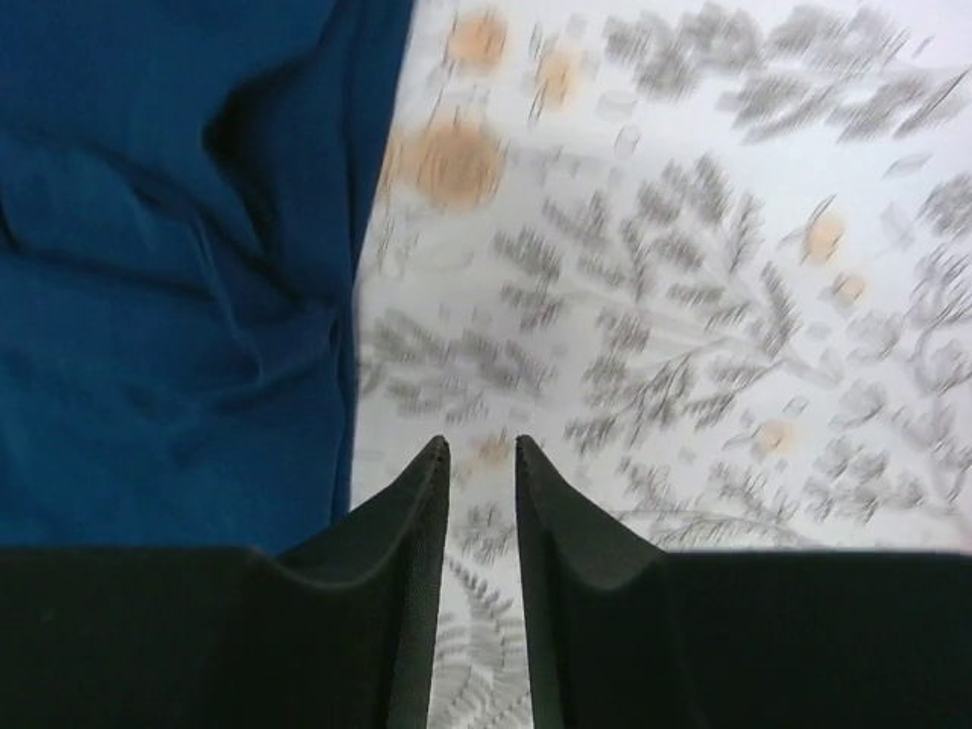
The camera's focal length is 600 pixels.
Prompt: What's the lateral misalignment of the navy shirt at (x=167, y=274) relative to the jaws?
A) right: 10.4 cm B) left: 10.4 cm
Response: B)

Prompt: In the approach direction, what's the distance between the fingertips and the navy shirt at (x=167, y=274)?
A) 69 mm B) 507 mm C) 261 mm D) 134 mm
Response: A)

